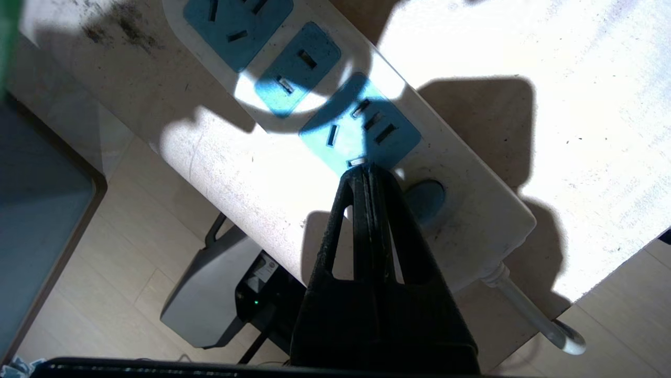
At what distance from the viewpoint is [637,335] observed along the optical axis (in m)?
0.823

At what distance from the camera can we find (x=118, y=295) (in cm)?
101.8

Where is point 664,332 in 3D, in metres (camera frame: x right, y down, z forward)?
(0.798, 0.344, 0.805)

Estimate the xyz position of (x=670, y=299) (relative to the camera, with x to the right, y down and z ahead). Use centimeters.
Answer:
(79.3, 25.9, 78.7)

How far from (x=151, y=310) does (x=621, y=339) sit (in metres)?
1.313

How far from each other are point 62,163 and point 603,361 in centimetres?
147.0

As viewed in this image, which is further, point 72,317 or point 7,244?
point 72,317

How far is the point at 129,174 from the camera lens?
984 mm

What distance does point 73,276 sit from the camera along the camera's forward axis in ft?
3.440

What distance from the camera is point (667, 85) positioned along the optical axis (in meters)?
0.114

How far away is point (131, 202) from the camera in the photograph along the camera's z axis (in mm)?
964

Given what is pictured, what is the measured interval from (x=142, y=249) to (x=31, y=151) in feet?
1.171

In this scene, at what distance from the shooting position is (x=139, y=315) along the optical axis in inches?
41.45

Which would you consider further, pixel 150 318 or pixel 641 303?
pixel 150 318

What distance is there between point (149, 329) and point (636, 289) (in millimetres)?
1344

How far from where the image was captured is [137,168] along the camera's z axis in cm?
99.4

